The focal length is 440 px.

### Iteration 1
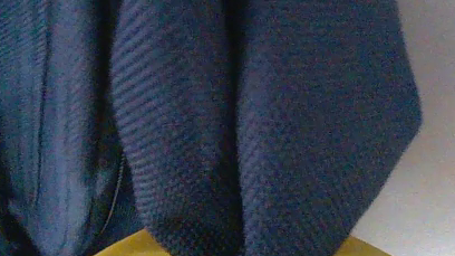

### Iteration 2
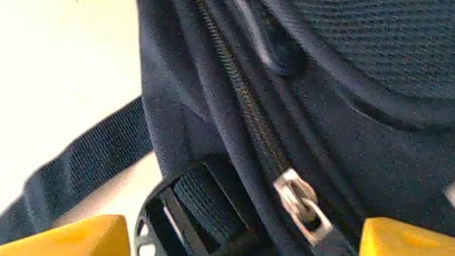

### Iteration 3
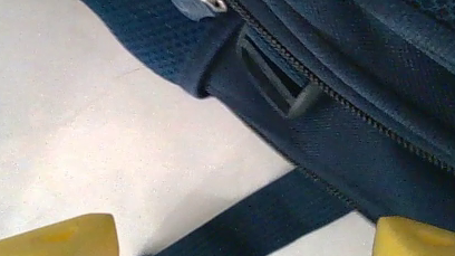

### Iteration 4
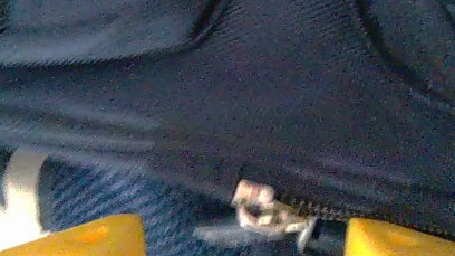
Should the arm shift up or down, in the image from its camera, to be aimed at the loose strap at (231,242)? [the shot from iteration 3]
Going by the hand-eye camera, the hand must shift toward the loose strap at (231,242) down.
